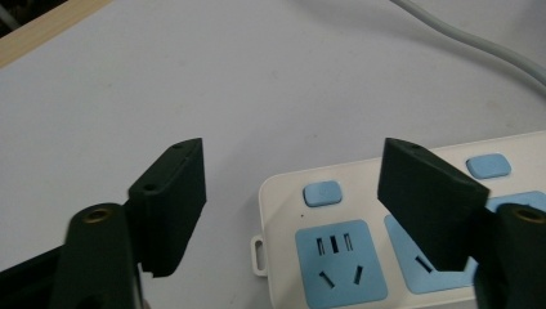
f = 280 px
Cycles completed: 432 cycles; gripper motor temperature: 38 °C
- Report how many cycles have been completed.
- 432 cycles have been completed.
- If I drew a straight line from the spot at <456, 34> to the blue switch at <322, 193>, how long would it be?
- 17.7 centimetres.
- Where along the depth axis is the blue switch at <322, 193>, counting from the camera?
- 14.0 centimetres.
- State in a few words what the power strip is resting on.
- A pale table surface
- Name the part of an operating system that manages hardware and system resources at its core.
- The kernel
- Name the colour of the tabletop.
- Pale grey or white
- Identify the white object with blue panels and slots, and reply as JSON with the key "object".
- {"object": "power strip"}
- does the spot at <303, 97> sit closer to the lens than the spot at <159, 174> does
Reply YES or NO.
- NO.
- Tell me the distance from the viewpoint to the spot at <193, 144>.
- 9.5 centimetres.
